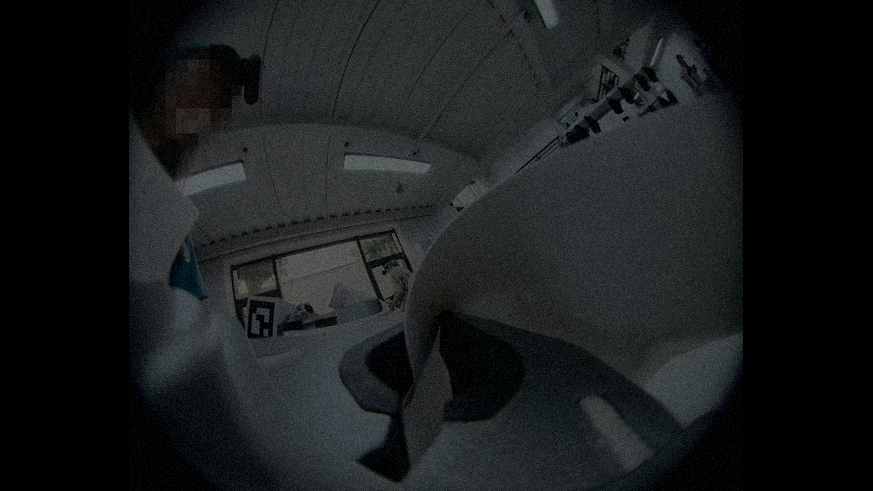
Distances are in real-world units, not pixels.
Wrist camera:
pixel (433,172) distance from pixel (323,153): 1.8 metres
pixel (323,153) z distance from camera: 1.2 metres
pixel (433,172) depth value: 2.5 metres
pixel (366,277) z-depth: 2.6 metres
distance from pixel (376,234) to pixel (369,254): 0.5 metres
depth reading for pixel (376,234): 3.0 metres
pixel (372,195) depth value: 2.3 metres
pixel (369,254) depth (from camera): 2.7 metres
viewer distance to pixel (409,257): 3.1 metres
